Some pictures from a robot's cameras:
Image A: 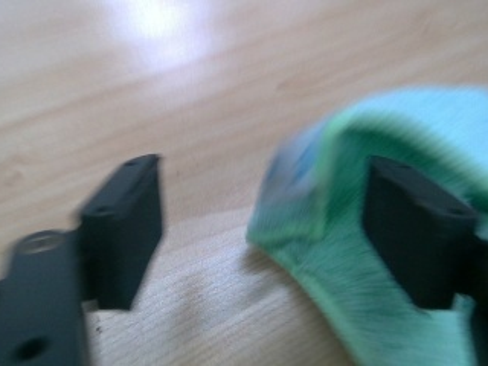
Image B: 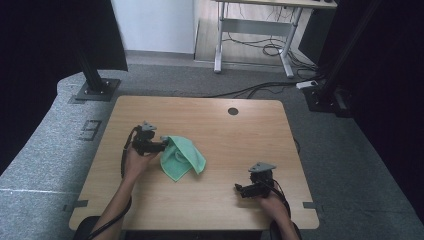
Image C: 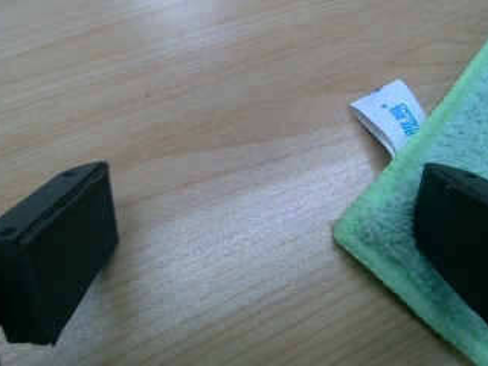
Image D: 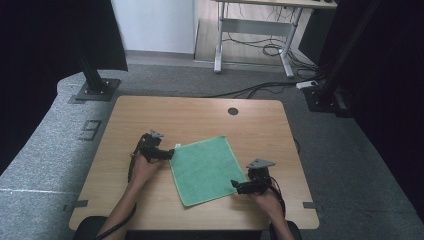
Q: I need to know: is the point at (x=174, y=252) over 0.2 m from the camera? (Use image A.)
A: nope
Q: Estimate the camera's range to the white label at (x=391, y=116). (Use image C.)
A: 0.113 m
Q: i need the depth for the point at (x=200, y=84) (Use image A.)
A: 0.221 m
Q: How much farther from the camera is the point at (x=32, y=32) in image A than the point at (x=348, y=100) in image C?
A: 0.121 m
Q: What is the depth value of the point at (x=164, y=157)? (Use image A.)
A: 0.189 m
